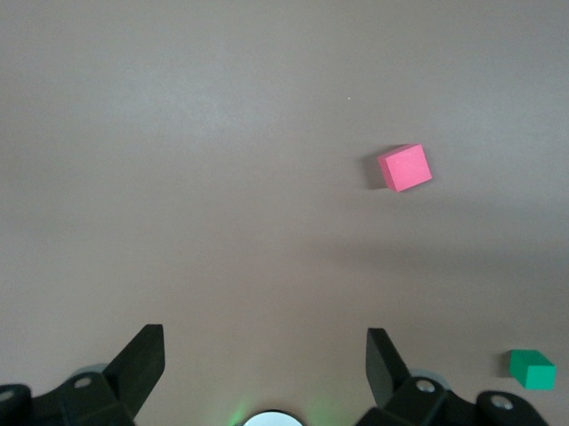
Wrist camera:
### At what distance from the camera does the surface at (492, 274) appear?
about 0.638 m

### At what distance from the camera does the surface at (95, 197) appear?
about 0.641 m

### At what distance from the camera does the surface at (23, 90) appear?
about 0.607 m

